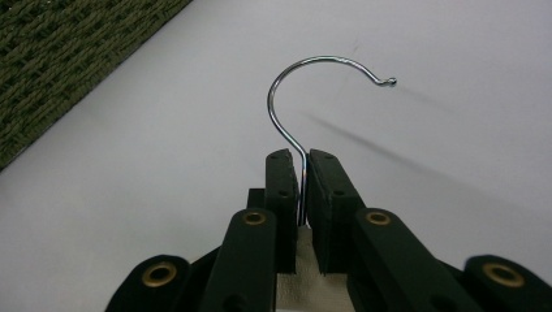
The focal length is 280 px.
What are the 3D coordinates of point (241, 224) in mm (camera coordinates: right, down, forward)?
(-8, 17, 69)

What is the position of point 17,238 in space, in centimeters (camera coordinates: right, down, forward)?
(-16.9, 5.4, 18.4)

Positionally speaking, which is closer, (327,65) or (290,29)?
(327,65)

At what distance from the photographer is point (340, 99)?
17.3 centimetres

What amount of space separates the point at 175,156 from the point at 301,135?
0.083 metres

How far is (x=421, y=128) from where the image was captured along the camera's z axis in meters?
0.151

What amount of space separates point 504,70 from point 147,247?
22.1 centimetres

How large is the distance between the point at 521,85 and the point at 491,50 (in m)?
0.029

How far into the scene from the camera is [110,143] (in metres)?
0.206

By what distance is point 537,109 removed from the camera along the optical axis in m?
0.140

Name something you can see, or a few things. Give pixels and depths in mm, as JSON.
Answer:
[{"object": "hook", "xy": [320, 60], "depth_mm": 192}]

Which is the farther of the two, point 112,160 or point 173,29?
point 173,29

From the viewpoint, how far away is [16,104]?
209 mm

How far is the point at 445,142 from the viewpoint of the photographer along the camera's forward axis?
14.4 centimetres

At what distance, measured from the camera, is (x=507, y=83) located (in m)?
0.151

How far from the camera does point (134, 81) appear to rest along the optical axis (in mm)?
234

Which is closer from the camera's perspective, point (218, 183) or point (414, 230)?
point (414, 230)

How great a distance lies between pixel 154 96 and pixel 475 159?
0.213 metres
